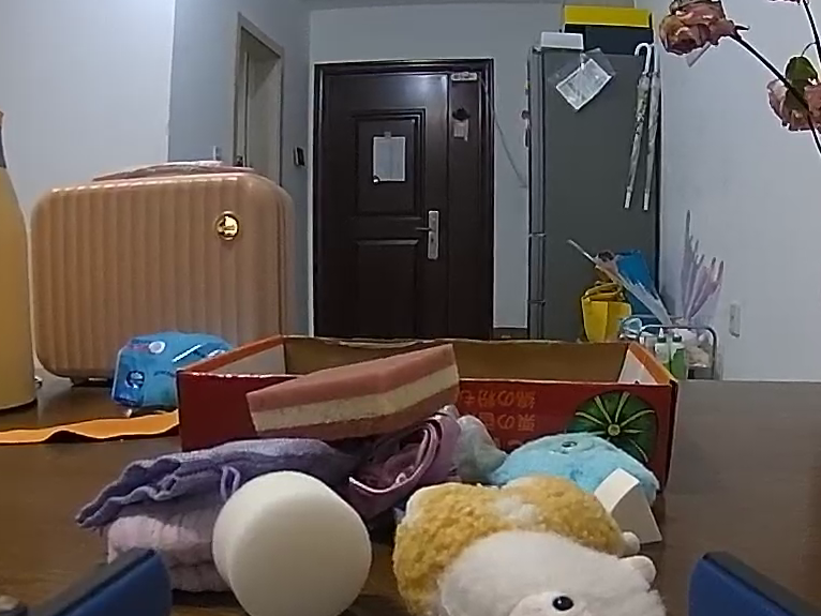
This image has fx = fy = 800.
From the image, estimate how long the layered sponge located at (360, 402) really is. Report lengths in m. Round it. That's around 0.12 metres.
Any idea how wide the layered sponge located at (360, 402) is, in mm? Close to 37 millimetres.
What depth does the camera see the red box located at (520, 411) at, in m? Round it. About 0.49 metres.
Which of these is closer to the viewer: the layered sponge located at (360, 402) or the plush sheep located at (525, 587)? I'd say the plush sheep.
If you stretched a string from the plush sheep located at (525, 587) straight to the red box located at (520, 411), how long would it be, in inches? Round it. I get 9 inches.
